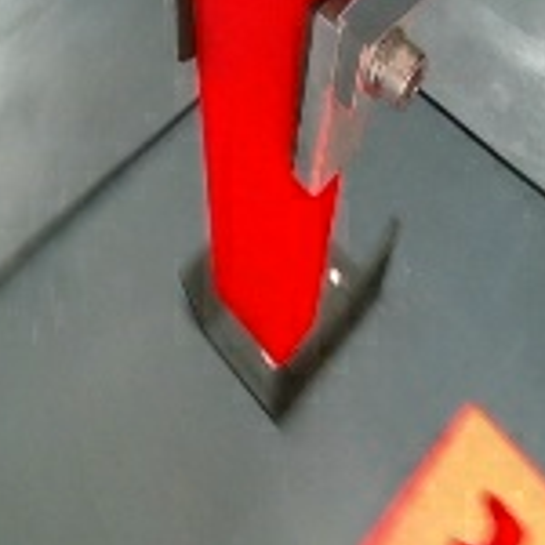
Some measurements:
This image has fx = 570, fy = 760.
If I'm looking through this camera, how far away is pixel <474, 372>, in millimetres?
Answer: 445 mm
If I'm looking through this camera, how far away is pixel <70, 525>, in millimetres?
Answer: 379 mm
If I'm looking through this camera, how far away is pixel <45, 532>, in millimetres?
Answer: 376 mm
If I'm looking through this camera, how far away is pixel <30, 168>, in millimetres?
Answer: 457 mm
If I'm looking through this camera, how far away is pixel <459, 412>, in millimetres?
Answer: 431 mm
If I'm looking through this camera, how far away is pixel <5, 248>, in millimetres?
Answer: 450 mm
